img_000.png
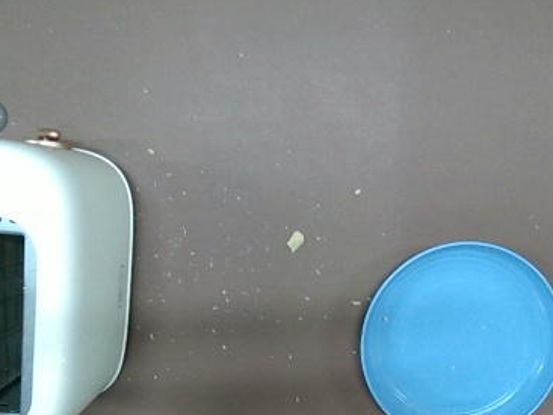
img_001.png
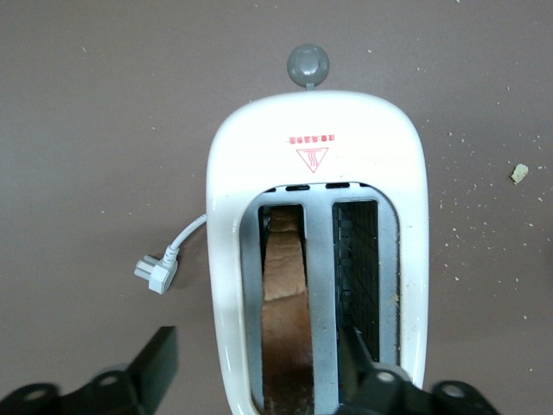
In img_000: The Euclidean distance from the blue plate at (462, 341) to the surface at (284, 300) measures 7.1 inches.
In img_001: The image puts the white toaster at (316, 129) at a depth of 7.0 inches.
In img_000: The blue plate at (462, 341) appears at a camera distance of 21.8 inches.
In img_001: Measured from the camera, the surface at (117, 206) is 13.7 inches away.
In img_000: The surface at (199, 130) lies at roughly 22.0 inches from the camera.
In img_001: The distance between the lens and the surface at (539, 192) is 13.5 inches.
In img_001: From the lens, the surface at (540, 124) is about 13.1 inches away.
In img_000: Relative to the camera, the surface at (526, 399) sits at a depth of 21.4 inches.
